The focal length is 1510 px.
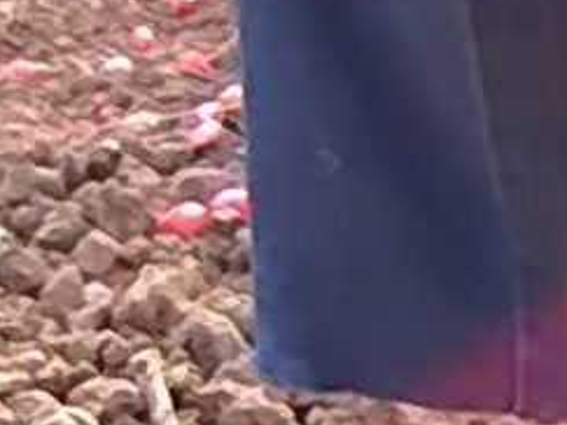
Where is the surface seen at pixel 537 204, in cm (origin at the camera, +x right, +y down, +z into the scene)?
(6.9, -0.2, 43.2)

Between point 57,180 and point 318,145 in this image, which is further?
point 57,180

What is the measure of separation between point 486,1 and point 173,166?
603 mm

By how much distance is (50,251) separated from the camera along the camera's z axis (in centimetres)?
89.3

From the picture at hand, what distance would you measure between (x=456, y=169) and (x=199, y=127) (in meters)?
0.60

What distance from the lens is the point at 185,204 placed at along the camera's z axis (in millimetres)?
936

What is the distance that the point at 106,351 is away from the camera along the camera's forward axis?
2.518ft

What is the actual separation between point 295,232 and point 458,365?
6.1cm

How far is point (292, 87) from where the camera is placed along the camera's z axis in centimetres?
44.6

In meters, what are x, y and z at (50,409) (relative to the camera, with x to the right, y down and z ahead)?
(-0.113, 0.096, 0.728)

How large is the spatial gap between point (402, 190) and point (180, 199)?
1.654 ft

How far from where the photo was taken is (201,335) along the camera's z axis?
2.543ft

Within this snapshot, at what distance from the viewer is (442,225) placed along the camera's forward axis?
1.479 ft

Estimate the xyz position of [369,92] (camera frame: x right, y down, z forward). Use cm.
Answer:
(2.4, -3.5, 44.2)

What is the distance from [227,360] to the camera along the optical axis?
2.486 feet

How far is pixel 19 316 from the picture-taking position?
82.0 centimetres

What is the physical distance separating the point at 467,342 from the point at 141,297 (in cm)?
38.4

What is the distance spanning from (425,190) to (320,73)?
4.6 centimetres

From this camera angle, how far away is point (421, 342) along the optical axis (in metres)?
0.46
